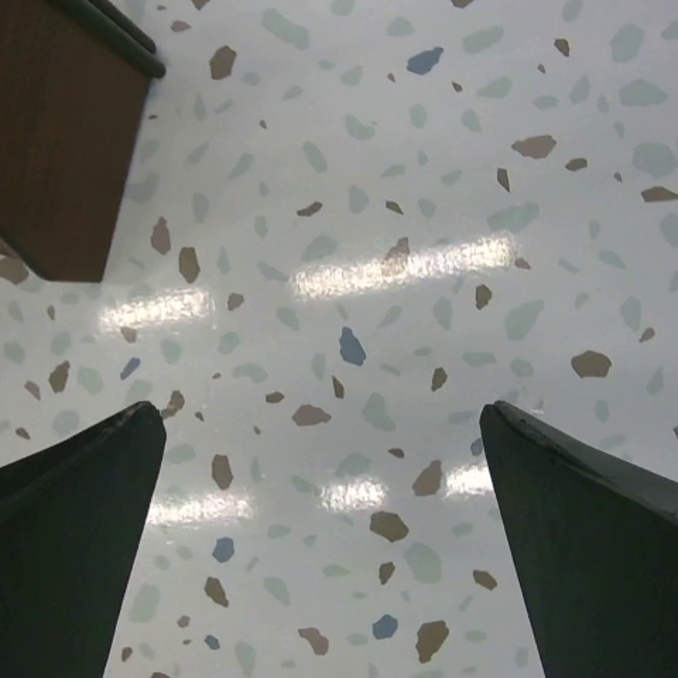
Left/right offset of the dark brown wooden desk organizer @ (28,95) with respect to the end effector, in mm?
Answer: left: 123 mm
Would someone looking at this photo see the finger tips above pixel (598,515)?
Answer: yes
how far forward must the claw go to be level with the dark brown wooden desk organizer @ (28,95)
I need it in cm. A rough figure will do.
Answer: 15 cm
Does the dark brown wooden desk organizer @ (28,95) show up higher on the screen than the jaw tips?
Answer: yes
